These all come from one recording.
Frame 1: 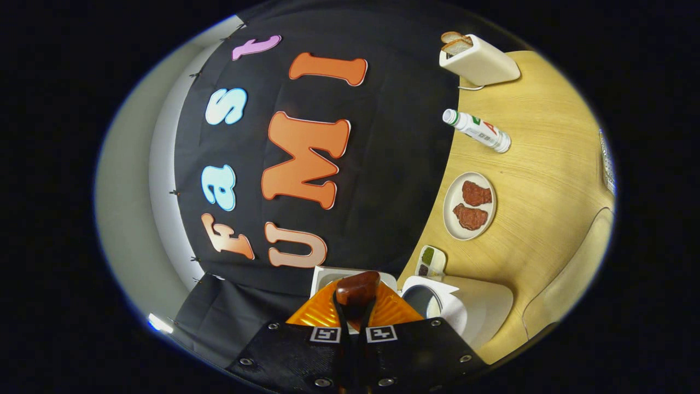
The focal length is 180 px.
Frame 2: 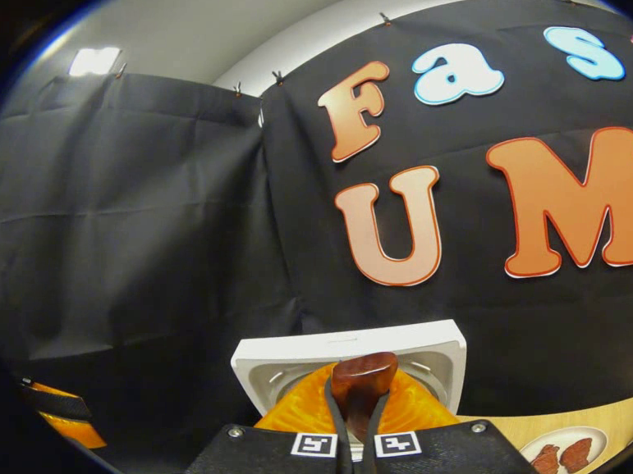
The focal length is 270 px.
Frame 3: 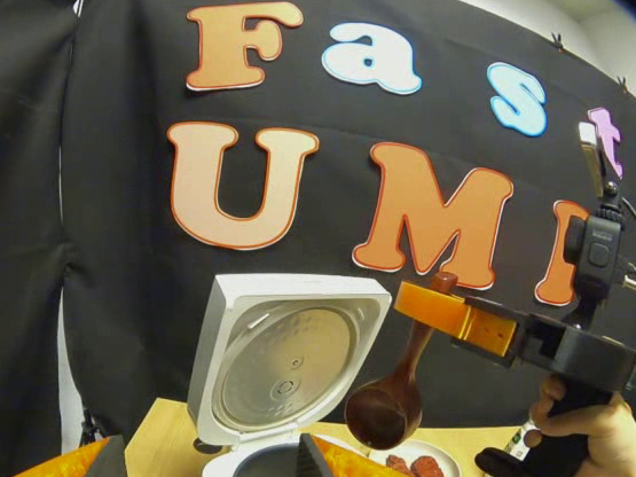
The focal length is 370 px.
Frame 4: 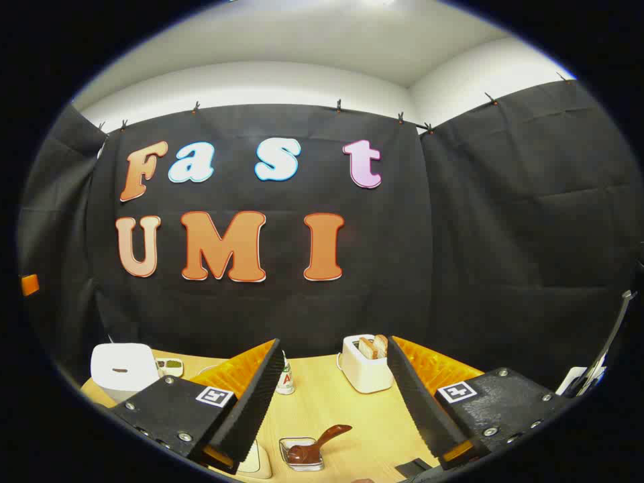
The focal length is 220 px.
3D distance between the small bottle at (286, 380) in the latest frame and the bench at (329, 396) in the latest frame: 148 mm
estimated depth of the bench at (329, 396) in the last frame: 487 mm
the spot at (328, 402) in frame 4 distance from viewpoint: 455 mm
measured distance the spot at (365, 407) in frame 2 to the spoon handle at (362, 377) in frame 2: 18 mm
